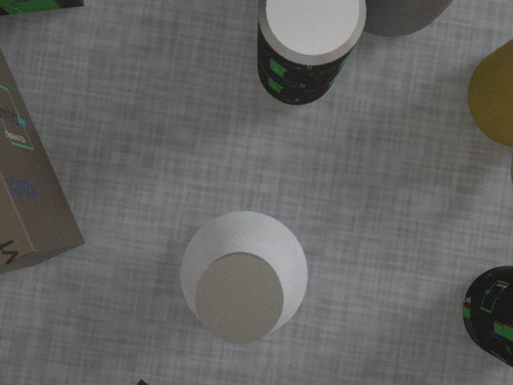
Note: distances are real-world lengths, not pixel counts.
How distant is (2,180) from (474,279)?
30.4 cm

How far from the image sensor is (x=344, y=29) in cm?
33.3

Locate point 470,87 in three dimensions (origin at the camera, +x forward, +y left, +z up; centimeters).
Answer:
(46.0, -14.3, 7.0)

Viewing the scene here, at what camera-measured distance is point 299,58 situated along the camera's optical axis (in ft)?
1.10

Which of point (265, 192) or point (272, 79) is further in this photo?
point (265, 192)

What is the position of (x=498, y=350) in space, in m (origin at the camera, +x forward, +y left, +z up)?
(0.397, -0.139, -0.091)

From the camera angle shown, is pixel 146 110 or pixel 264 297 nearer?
pixel 264 297

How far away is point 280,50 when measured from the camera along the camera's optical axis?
1.100 feet

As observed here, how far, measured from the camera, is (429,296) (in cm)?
46.3

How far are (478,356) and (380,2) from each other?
24.1 cm

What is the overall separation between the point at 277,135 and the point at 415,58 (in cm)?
10.7

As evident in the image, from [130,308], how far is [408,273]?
18.8cm

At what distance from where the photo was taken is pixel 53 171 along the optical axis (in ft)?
1.52

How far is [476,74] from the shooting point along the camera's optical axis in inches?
17.88

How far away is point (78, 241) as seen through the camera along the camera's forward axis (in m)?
0.45

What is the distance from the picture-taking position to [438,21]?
0.47 metres
